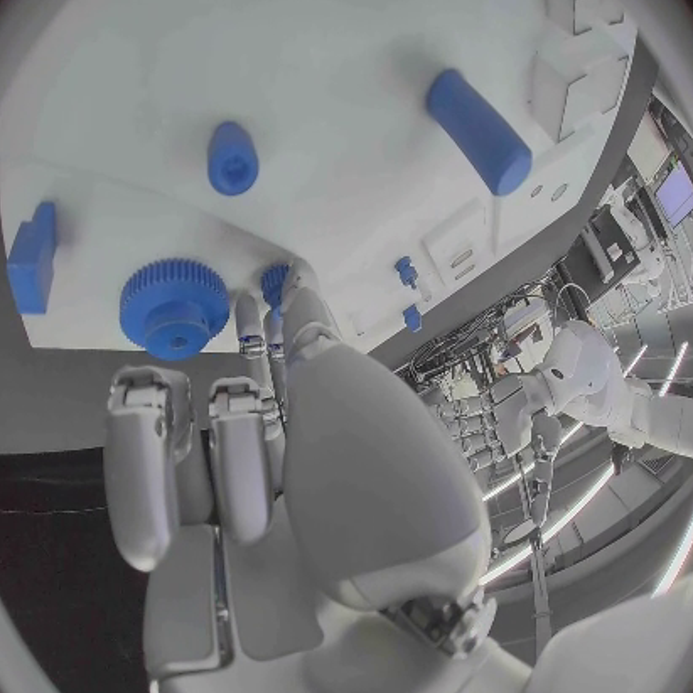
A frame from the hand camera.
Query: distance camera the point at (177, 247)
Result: 7.9 cm
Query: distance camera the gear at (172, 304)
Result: 8.9 cm
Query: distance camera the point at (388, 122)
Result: 6.2 cm
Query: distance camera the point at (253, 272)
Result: 11.6 cm
